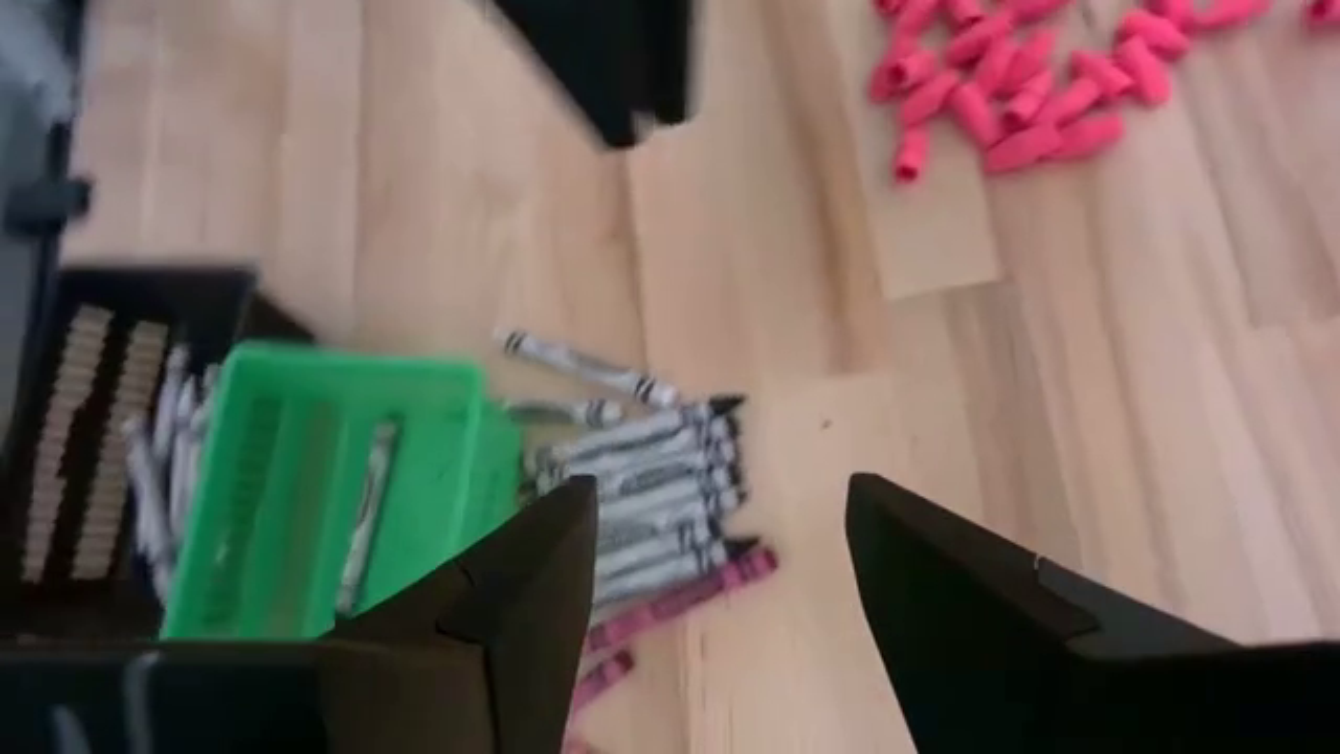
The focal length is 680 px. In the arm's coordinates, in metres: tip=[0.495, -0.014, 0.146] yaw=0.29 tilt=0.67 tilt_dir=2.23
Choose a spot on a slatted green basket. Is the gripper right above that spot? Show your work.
Slatted green basket: at (304, 398)
Going straight down, the gripper lands at: (805, 534)
Offset right in the image ≈ -0.201 m
Offset up in the image ≈ 0.055 m
Image right, in the arm's axes = (cos(yaw), sin(yaw)) = (cos(0.29), sin(0.29)) = (0.958, 0.286)
Image up, in the arm's axes = (-sin(yaw), cos(yaw)) = (-0.286, 0.958)
Move = offset right × image right + offset up × image up = -0.201 × (0.958, 0.286) + 0.055 × (-0.286, 0.958) = (-0.208, -0.005) m
Target = tip + move = (0.495, -0.014) + (-0.208, -0.005) = (0.287, -0.019) m
Length of the move = √((-0.208)² + (-0.005)²) = 0.208 m
Lined up (within 0.02 m)? 0.208 ≥ 0.02, so no
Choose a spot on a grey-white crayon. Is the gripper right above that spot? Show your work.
Grey-white crayon: at (547, 352)
Going straight down, the gripper lands at: (805, 534)
Offset right in the image ≈ -0.100 m
Offset up in the image ≈ 0.073 m
Image right, in the arm's axes = (cos(yaw), sin(yaw)) = (cos(0.29), sin(0.29)) = (0.958, 0.286)
Image up, in the arm's axes = (-sin(yaw), cos(yaw)) = (-0.286, 0.958)
Move = offset right × image right + offset up × image up = -0.100 × (0.958, 0.286) + 0.073 × (-0.286, 0.958) = (-0.117, 0.041) m
Target = tip + move = (0.495, -0.014) + (-0.117, 0.041) = (0.378, 0.027) m
Length of the move = √((-0.117)² + 0.041²) = 0.124 m
Lined up (within 0.02 m)? 0.124 ≥ 0.02, so no
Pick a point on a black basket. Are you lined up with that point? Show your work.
Black basket: at (72, 604)
Going straight down, the gripper lands at: (805, 534)
Offset right in the image ≈ -0.308 m
Offset up in the image ≈ -0.029 m
Image right, in the arm's axes = (cos(yaw), sin(yaw)) = (cos(0.29), sin(0.29)) = (0.958, 0.286)
Image up, in the arm's axes = (-sin(yaw), cos(yaw)) = (-0.286, 0.958)
Move = offset right × image right + offset up × image up = -0.308 × (0.958, 0.286) + (-0.029) × (-0.286, 0.958) = (-0.287, -0.116) m
Target = tip + move = (0.495, -0.014) + (-0.287, -0.116) = (0.208, -0.130) m
Length of the move = √((-0.287)² + (-0.116)²) = 0.310 m
Lined up (within 0.02 m)? 0.310 ≥ 0.02, so no
